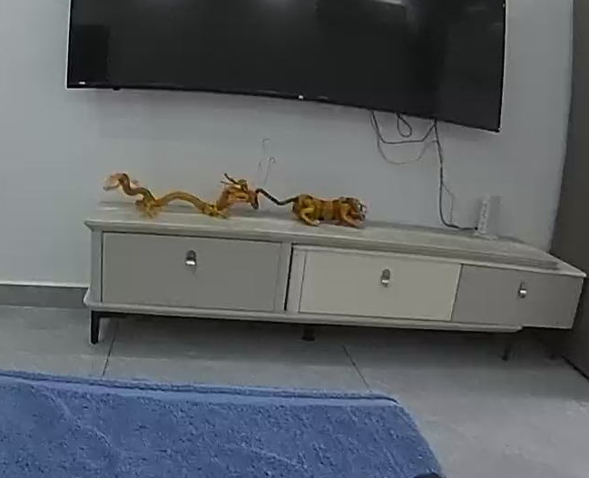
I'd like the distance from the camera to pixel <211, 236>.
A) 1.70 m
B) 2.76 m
A
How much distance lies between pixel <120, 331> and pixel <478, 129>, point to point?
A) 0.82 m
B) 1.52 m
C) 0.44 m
B
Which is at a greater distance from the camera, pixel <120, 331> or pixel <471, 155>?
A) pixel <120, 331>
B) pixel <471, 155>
B
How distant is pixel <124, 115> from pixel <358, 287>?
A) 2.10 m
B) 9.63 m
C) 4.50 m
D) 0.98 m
D
